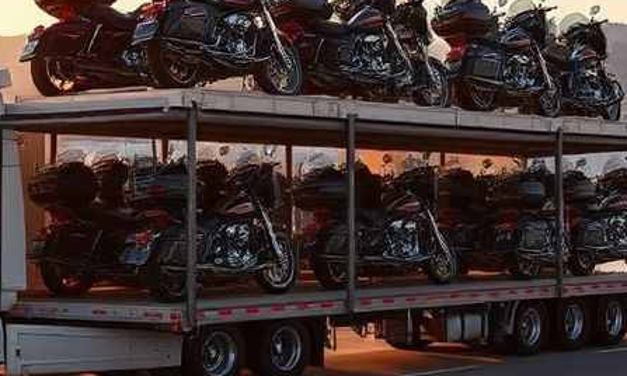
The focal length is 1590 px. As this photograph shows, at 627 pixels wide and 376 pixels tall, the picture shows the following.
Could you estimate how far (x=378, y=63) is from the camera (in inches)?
785

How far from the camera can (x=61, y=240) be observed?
18.0m

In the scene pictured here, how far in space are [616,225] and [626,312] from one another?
1441 mm

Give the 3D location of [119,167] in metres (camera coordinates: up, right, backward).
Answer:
(0.24, -2.26, -18.53)

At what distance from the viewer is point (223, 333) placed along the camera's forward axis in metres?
16.8

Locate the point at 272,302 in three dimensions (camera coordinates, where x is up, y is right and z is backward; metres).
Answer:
(-1.21, -0.43, -16.93)

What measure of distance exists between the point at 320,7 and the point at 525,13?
16.7 ft

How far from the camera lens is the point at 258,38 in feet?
59.2

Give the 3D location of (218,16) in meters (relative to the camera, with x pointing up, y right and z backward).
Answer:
(1.91, -1.06, -17.62)

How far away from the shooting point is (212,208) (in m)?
17.5

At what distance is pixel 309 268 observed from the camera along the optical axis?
2012cm

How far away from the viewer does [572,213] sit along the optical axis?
77.1 ft

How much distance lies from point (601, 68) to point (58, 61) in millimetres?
9739

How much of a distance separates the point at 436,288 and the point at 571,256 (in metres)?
4.11

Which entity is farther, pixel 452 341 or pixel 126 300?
pixel 452 341

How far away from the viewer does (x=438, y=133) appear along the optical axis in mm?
19709

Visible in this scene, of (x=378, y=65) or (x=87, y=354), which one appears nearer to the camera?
(x=87, y=354)

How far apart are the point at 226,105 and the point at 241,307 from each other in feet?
6.96

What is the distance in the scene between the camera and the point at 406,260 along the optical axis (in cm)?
2004

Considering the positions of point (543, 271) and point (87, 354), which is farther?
point (543, 271)

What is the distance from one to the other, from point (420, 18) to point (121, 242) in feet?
20.5
